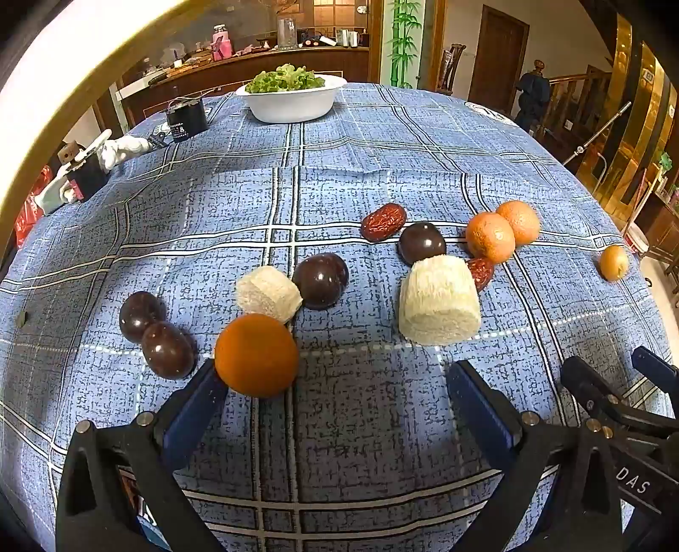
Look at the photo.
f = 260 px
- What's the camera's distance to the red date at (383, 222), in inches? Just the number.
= 5.8
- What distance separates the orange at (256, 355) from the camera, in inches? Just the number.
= 3.4
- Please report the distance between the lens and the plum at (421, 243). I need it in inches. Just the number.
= 5.2
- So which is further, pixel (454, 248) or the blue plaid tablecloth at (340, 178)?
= blue plaid tablecloth at (340, 178)
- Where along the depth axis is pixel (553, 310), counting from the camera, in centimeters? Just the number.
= 12.5
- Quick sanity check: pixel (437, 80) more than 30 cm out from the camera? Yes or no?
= yes
